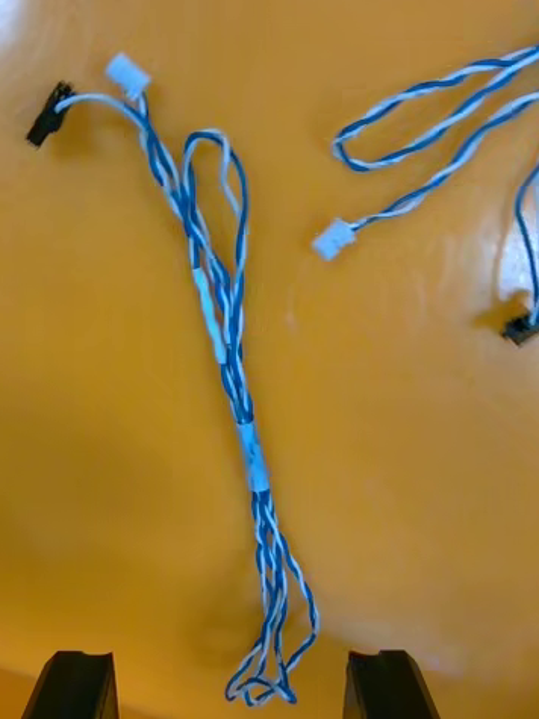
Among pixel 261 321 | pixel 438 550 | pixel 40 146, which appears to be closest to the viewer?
pixel 40 146

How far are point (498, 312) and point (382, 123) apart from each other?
0.172ft

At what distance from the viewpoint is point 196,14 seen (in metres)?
0.124

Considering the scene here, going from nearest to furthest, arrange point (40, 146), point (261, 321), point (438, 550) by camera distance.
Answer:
point (40, 146), point (261, 321), point (438, 550)

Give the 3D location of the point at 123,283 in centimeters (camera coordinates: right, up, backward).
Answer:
(-3.4, 1.7, -13.7)

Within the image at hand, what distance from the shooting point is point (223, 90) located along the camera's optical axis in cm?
12.9

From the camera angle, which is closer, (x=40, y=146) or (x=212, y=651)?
(x=40, y=146)

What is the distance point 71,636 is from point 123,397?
7.3 cm

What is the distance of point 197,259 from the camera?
13.6cm

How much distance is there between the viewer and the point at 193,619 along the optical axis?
6.42 inches

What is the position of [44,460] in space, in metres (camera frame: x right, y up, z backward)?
(-0.057, -0.026, -0.147)

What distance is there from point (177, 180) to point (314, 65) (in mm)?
38

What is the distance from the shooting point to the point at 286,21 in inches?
4.98

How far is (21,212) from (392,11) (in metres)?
0.090

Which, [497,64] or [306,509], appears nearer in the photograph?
[497,64]

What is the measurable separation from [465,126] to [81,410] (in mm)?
110

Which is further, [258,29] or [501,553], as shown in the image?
[501,553]

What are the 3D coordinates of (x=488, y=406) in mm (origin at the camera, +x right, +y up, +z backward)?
(55, -12, -153)

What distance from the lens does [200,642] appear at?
0.542 feet

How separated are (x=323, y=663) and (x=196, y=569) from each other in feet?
0.160

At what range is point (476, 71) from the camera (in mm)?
131

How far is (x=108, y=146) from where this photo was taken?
0.129 m

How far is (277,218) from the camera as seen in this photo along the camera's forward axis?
13.7cm
